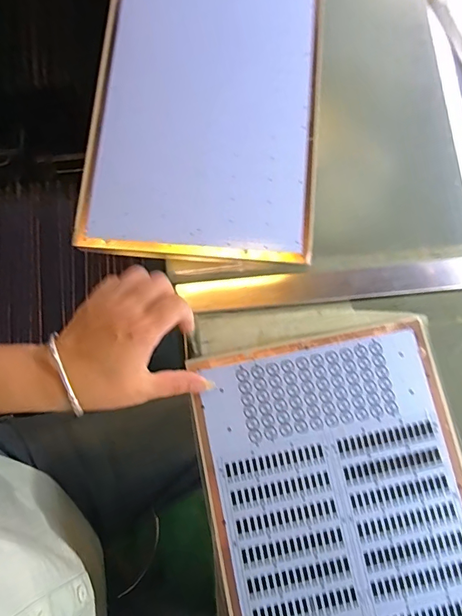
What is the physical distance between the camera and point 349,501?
12.84 inches

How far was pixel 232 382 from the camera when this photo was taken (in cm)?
36.9

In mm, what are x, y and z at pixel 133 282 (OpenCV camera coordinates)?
(-79, -17, 360)

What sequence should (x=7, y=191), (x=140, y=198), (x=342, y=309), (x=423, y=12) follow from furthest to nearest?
(x=7, y=191) > (x=423, y=12) > (x=140, y=198) > (x=342, y=309)

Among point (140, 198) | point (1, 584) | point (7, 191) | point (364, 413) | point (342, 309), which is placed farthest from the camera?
point (7, 191)

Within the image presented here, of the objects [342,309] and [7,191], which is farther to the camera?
[7,191]

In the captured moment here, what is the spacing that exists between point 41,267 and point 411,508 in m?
0.82

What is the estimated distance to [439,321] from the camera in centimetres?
38.4

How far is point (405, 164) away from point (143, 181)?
26.6cm

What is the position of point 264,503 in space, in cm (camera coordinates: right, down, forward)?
(2.9, 16.8, 33.0)

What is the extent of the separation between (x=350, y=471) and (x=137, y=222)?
0.30 meters

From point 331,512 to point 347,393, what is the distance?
104mm

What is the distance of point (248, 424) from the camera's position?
1.165 ft

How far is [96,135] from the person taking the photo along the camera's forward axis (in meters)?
0.46

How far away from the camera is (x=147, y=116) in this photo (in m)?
0.46

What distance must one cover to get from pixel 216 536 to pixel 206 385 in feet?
0.42

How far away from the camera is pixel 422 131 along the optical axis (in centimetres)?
45.7

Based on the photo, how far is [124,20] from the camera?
0.50m

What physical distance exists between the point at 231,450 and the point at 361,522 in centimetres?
12.7

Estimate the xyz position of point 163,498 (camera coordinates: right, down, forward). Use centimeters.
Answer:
(-8.7, 25.1, 51.3)

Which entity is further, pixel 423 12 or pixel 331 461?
pixel 423 12

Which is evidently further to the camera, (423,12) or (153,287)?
(423,12)

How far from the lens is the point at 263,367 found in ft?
1.22
